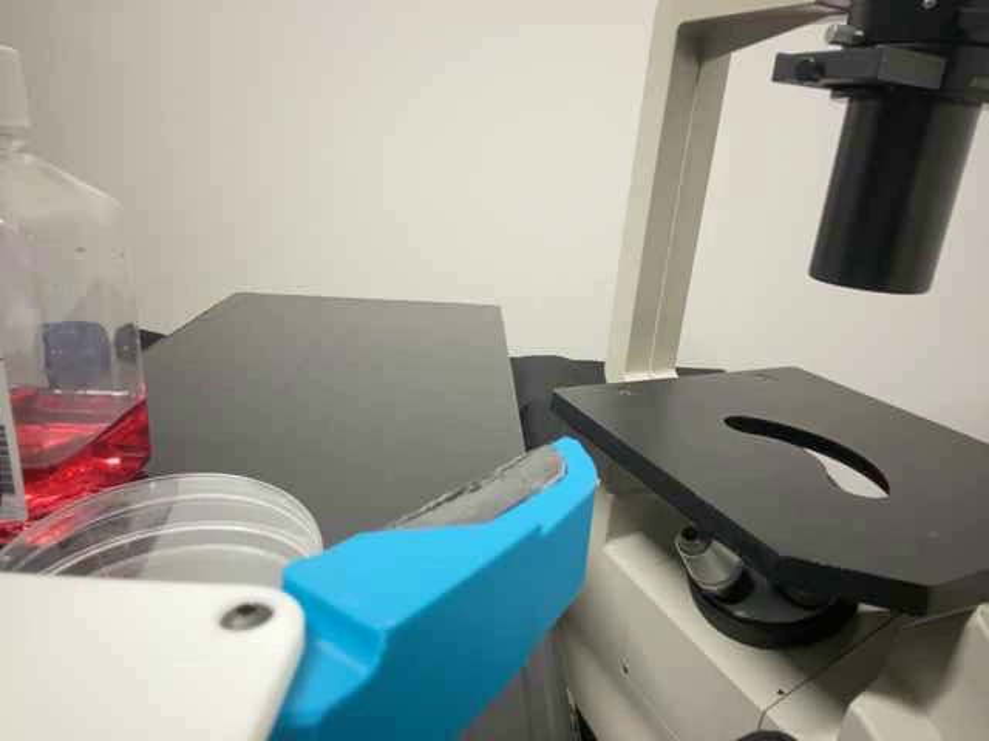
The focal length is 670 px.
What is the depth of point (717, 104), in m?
0.377
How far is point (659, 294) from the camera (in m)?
0.406
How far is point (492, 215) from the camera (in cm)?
102.6
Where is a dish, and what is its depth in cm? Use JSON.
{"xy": [156, 530], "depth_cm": 22.8}
